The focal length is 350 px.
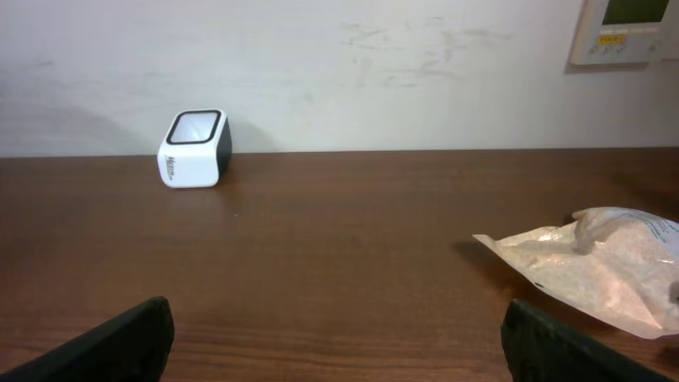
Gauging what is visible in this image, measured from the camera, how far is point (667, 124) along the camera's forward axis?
1.893ft

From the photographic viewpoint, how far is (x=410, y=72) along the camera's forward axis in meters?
0.564

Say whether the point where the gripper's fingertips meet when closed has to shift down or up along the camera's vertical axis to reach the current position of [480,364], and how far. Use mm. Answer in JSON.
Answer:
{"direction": "down", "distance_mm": 99}

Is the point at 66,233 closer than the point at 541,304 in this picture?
No

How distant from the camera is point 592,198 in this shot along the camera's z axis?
18.04 inches

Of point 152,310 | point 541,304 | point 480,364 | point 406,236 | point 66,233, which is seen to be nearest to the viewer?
point 152,310

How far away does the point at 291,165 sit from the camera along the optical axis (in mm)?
593

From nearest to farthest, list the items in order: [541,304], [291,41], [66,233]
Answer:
1. [541,304]
2. [66,233]
3. [291,41]

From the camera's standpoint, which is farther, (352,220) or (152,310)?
(352,220)

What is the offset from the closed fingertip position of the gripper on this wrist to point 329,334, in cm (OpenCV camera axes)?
(-0.6, 8.8, 19.7)

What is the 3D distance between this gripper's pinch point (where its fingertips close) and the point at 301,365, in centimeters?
20.3

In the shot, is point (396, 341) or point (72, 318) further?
point (72, 318)

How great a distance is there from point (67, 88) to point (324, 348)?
658 mm

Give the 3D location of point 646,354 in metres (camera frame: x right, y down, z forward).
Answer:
(0.239, 0.127, 0.264)

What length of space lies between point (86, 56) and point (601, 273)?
2.544 ft

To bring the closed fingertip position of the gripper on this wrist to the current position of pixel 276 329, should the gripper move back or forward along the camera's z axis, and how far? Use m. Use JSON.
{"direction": "forward", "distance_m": 0.204}

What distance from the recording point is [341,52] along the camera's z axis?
55.6cm

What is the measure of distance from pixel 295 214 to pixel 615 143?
1.890ft

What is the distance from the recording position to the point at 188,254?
0.393 meters

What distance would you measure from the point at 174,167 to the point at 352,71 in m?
0.319

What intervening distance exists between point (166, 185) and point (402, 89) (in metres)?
0.415

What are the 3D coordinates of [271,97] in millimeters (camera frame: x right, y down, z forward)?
(-114, -161, 598)

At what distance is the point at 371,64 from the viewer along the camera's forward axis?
0.561 m

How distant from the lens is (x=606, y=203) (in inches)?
17.68

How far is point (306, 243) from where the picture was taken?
0.402m

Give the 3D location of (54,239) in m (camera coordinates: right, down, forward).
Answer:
(-0.355, 0.062, 0.429)

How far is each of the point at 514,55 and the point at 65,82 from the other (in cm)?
76.8
